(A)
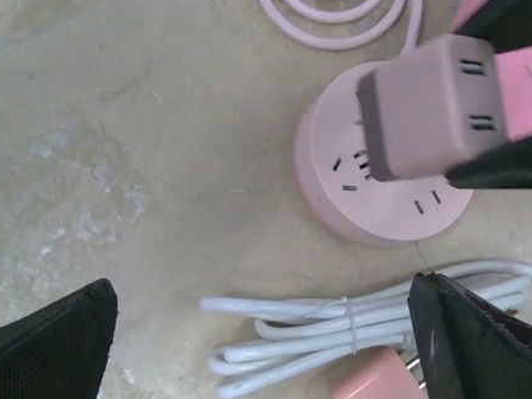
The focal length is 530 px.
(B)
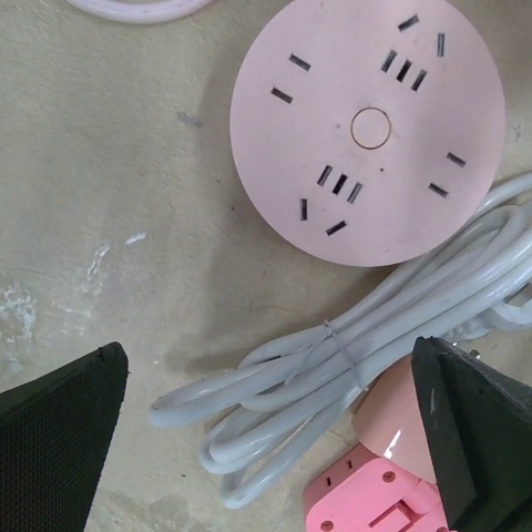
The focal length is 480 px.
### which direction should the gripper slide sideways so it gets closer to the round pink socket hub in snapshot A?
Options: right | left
right

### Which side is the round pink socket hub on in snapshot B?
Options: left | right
right

